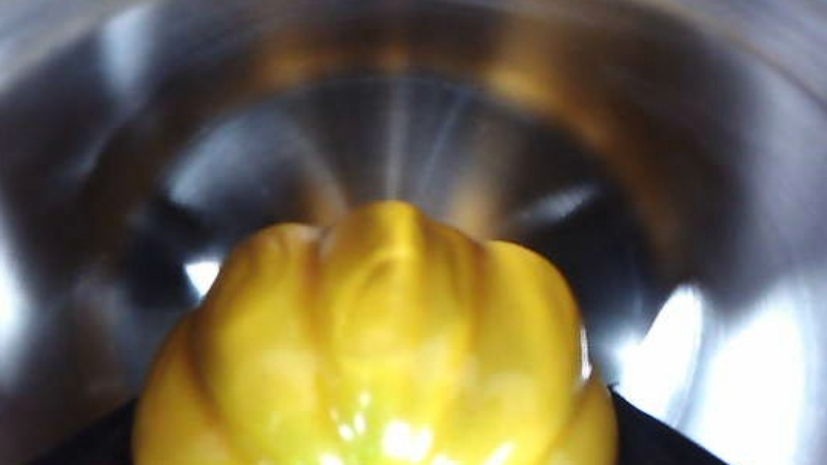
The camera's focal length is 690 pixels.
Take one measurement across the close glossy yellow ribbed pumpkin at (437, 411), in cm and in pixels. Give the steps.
Actual size ≈ 7.0 cm
Endpoints: (137, 411), (613, 411)
Size in the image = 613 - 137 = 476 px
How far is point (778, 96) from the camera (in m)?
0.13
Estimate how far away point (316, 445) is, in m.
0.09
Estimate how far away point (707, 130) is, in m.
0.13
